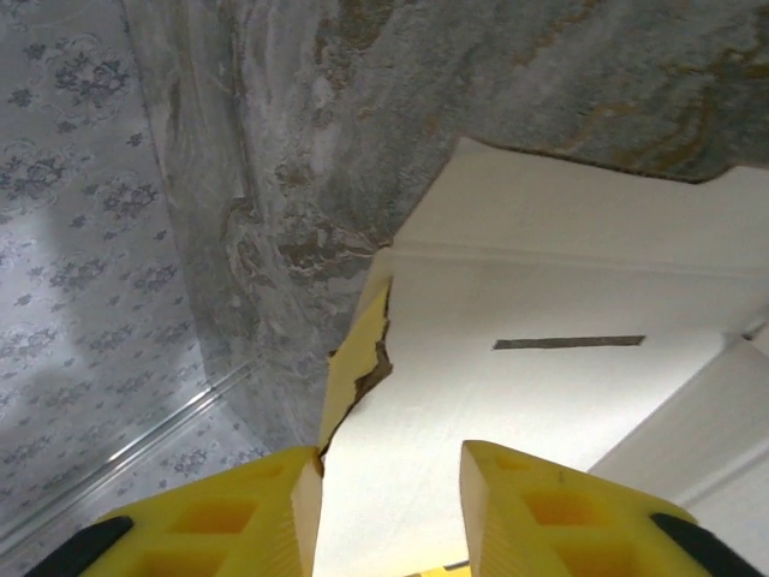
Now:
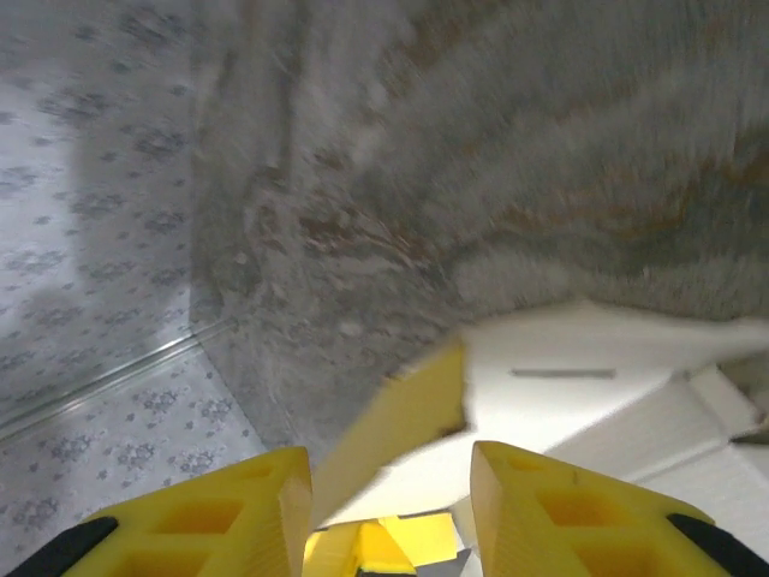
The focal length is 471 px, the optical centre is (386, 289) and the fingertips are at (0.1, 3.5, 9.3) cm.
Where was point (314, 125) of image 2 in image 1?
[268, 142]
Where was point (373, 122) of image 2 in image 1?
[323, 121]
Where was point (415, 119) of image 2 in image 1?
[365, 106]
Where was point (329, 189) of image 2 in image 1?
[299, 207]
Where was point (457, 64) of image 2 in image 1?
[394, 29]
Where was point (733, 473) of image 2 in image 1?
out of view
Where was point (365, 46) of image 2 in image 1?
[298, 39]
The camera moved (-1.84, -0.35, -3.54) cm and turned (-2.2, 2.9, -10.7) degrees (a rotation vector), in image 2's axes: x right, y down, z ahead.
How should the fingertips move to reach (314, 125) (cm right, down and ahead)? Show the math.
Match in image 1: (268, 142)
Lens distortion: small
With the camera's turn undone = (268, 142) rotated by (2.2, -2.9, 10.7) degrees = (273, 98)
Shift in x = 273 - 314 = -41 px
Pixels from centre = 273 - 386 = -113 px
Depth = (focal length × move right - pixels from centre × move ahead) / shift = (471 × (-1.84) - (-113) × (-3.54)) / (-41) = (-866.64 - 400.02) / (-41) = -1266.66 / (-41) = 30.9 cm
Right of the camera = (x - centre x) × depth / focal length = (314 - 386) × 30.9 / 471 = -4.7 cm
Down from the camera = (y - centre y) × depth / focal length = (125 - 289) × 30.9 / 471 = -10.8 cm
From the fingertips = (right, down, depth) - fingertips = (-4.7, -10.8, 30.9) - (0.1, 3.5, 9.3) = (-4.8, -14.3, 21.6) cm
Between the fingers? no
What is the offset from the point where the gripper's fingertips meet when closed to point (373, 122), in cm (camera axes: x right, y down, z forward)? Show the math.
Match in image 1: (323, 121)
Lens distortion: small
With the camera's turn undone = (323, 121) rotated by (2.2, -2.9, 10.7) degrees = (332, 88)
Shift in x = 332 - 373 = -41 px
Pixels from centre = 332 - 386 = -54 px
Depth = (focal length × move right - pixels from centre × move ahead) / shift = (471 × (-1.84) - (-54) × (-3.54)) / (-41) = (-866.64 - 191.16) / (-41) = -1057.8 / (-41) = 25.8 cm
Right of the camera = (x - centre x) × depth / focal length = (373 - 386) × 25.8 / 471 = -0.7 cm
Down from the camera = (y - centre y) × depth / focal length = (122 - 289) × 25.8 / 471 = -9.1 cm
From the fingertips = (right, down, depth) - fingertips = (-0.7, -9.1, 25.8) - (0.1, 3.5, 9.3) = (-0.8, -12.6, 16.5) cm
Between the fingers? no
